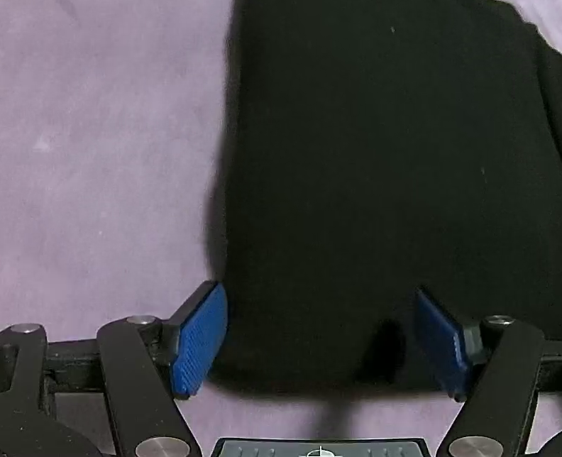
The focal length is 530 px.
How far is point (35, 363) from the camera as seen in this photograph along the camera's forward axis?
84 mm

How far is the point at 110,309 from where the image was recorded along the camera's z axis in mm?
152

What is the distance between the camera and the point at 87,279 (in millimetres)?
153

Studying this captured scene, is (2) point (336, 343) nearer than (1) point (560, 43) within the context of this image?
Yes

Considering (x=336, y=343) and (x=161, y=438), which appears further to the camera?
(x=336, y=343)

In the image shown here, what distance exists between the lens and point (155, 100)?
19.3 cm

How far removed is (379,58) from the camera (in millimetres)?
223

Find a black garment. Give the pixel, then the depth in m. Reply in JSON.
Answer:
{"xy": [387, 124], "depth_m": 0.207}

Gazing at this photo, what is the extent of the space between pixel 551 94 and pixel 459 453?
11.44 inches

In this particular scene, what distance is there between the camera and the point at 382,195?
18.7cm

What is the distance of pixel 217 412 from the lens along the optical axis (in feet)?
0.49

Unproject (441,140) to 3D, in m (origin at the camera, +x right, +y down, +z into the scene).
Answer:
(0.069, -0.037, 0.221)

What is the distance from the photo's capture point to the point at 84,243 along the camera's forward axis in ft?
0.52

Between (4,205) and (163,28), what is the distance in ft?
0.34

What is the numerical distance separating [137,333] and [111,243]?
71 mm

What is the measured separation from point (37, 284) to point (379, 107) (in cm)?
14.6

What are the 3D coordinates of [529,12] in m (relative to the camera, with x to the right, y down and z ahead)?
(0.214, -0.183, 0.394)

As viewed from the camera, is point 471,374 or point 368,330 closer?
point 471,374
